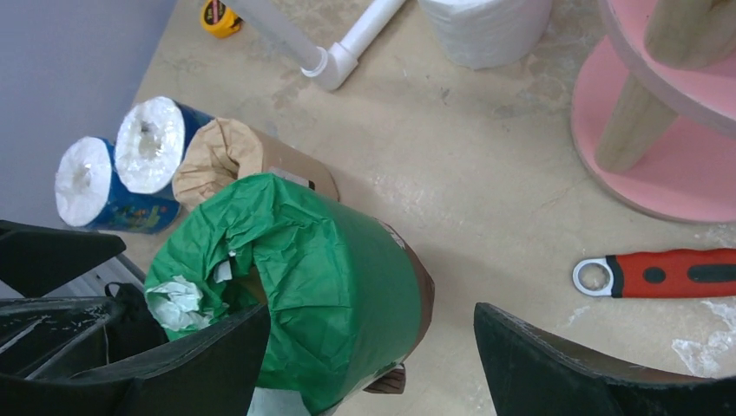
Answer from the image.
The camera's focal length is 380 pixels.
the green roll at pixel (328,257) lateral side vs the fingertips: left
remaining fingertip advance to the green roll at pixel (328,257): 2 cm
